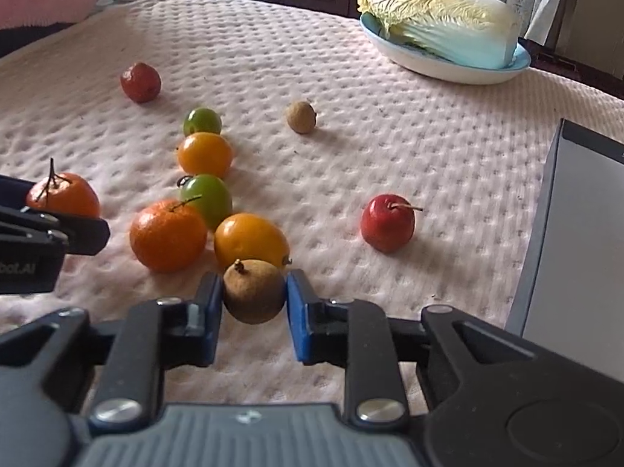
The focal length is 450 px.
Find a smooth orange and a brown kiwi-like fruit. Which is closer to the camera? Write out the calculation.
Smooth orange: at (168, 233), depth ≈ 21.1 cm
Brown kiwi-like fruit: at (255, 287), depth ≈ 12.9 cm
Comparison: 12.9 < 21.1
Closer: brown kiwi-like fruit
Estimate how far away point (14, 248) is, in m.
0.122
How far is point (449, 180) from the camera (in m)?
0.289
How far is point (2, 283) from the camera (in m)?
0.119
